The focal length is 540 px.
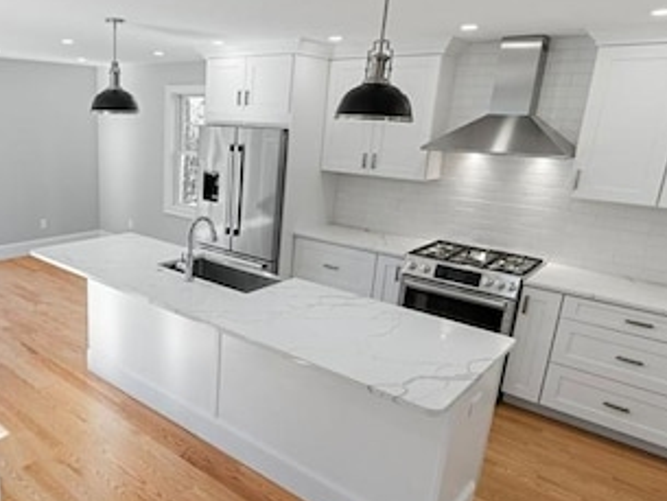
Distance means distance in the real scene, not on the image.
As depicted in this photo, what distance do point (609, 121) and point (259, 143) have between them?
7.63ft

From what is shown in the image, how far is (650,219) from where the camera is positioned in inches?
161

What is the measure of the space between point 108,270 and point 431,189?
2678mm

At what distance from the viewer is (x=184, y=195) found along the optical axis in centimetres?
624

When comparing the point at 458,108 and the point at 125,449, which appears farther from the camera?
the point at 458,108

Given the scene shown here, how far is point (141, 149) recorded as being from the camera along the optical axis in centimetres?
635

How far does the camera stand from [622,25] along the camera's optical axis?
3657 millimetres

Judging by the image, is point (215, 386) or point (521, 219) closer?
point (215, 386)

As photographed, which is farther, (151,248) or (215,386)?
(151,248)

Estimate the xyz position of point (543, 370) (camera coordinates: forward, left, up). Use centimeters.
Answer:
(388, -123, -77)

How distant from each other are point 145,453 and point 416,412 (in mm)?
1501

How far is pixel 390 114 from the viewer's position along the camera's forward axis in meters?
2.44

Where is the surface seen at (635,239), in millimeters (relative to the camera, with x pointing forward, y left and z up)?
(4139, -1827, 61)

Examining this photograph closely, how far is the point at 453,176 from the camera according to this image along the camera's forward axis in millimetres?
4570

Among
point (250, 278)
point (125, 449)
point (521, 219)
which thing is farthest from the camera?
point (521, 219)

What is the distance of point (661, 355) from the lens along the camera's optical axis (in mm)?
3584

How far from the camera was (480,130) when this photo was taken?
399 centimetres

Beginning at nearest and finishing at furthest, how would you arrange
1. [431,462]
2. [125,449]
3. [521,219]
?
[431,462], [125,449], [521,219]

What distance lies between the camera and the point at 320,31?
385 cm

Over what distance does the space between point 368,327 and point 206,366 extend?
37.5 inches

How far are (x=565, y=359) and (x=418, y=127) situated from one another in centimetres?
185

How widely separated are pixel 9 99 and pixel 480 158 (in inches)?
197

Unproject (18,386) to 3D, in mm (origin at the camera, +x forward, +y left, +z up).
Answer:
(3273, 2153, -935)
